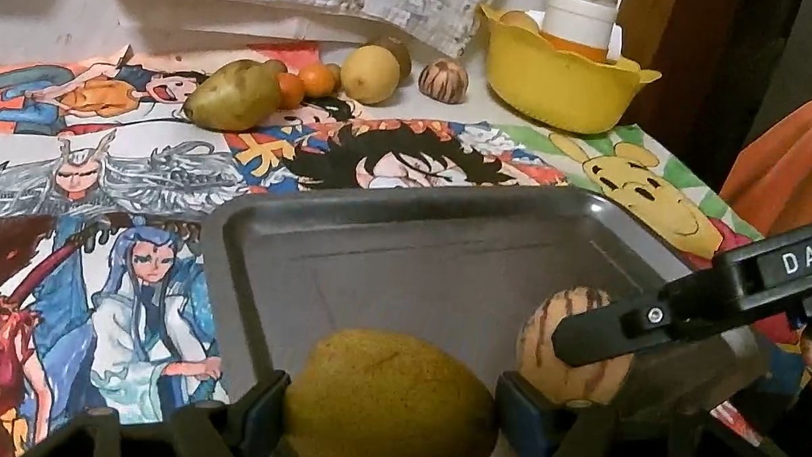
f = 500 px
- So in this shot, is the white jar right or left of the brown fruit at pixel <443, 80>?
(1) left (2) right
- (2)
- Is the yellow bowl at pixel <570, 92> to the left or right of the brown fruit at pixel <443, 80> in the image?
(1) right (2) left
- (1)
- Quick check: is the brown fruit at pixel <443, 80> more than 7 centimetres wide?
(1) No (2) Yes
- (1)
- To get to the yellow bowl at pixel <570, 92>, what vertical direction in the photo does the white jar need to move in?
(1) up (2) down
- (2)
